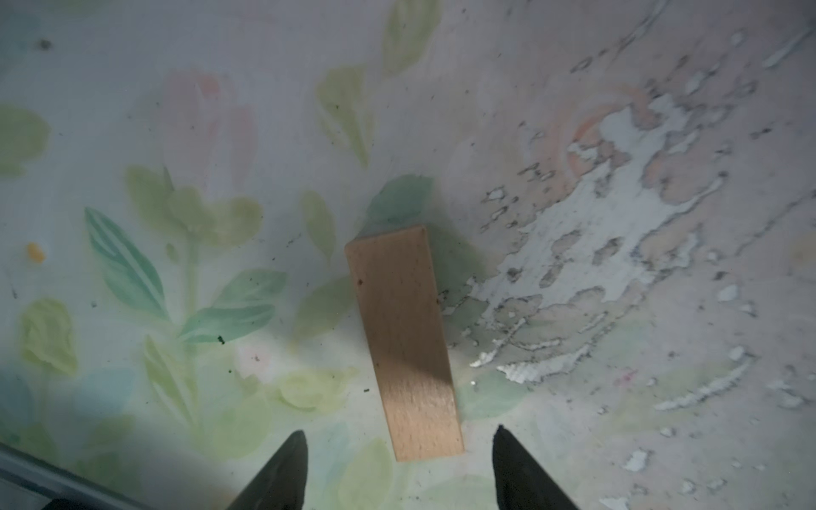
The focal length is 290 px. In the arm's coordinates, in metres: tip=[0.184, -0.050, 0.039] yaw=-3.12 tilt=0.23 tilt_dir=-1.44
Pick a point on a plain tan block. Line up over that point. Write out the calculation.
Plain tan block: pixel (403, 344)
Spot straight below the gripper: (399, 402)
Error right in the image ≈ 0.001 m
Error up in the image ≈ 0.023 m
Image right, in the arm's axes = (cos(yaw), sin(yaw)) = (cos(-3.12), sin(-3.12)) = (-1.000, -0.022)
Image up, in the arm's axes = (-sin(yaw), cos(yaw)) = (0.022, -1.000)
Move = error right × image right + error up × image up = 0.001 × (-1.000, -0.022) + 0.023 × (0.022, -1.000) = (0.000, -0.023) m
Target = tip + move = (0.184, -0.050) + (0.000, -0.023) = (0.184, -0.073) m
Distance to move = √(0.000² + (-0.023)²) = 0.023 m
Lined up before the move (within 0.02 m)? 0.023 ≥ 0.02, so no
